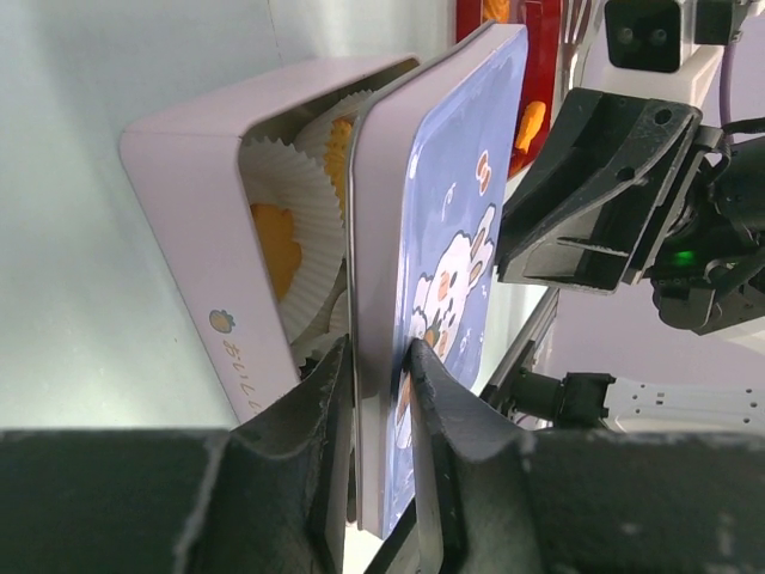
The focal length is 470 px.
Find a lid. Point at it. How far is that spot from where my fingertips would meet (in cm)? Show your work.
Where the fingertips would meet: at (380, 346), depth ~ 14.9 cm
Lid: at (428, 160), depth ~ 11.3 cm
Forward = object depth - fingertip depth = 11.3 - 14.9 = -3.6 cm
Right of the fingertips ~ 1.2 cm
Down from the fingertips ~ -4.9 cm
Distance = sqrt(forward**2 + right**2 + down**2) = sqrt((-3.6)**2 + 1.2**2 + (-4.9)**2) = 6.2 cm
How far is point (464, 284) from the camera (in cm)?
18.1
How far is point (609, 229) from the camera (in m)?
0.25
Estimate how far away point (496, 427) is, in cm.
7.6
